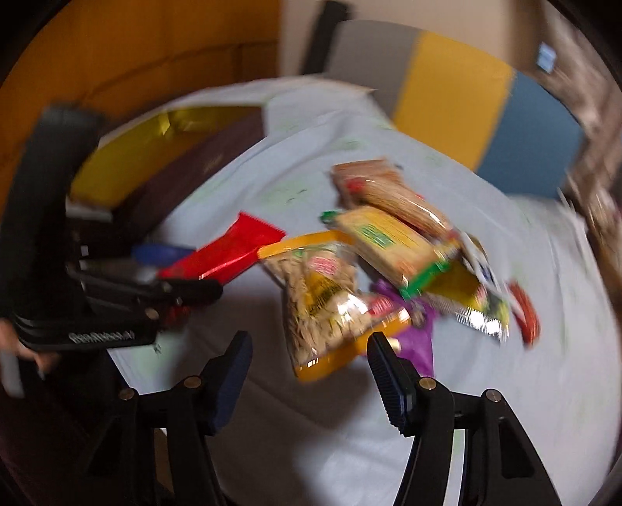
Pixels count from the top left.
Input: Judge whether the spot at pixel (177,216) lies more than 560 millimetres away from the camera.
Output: no
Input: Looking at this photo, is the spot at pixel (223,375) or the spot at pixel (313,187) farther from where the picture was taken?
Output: My answer is the spot at pixel (313,187).
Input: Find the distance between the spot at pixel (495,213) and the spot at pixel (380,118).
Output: That's roughly 547 millimetres.
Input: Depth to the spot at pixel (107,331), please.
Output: Its depth is about 78 millimetres.
